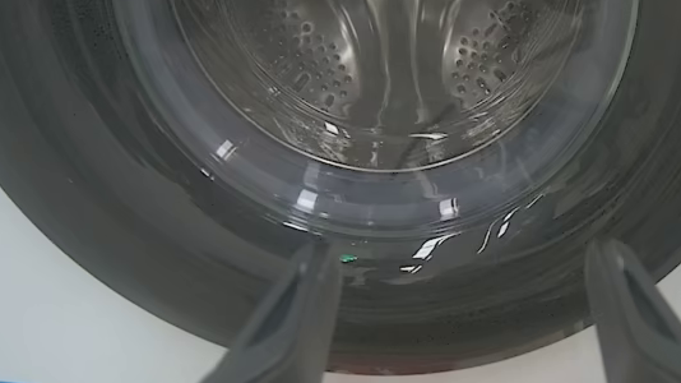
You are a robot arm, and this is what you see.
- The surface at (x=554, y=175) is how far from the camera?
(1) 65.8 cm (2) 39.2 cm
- 2
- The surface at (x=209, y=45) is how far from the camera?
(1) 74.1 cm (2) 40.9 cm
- 2
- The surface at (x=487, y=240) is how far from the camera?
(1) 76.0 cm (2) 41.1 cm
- 2
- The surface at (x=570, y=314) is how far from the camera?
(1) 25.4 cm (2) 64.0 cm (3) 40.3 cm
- 3
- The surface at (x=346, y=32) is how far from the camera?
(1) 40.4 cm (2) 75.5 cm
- 1
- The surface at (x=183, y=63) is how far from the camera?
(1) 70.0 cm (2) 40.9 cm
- 2
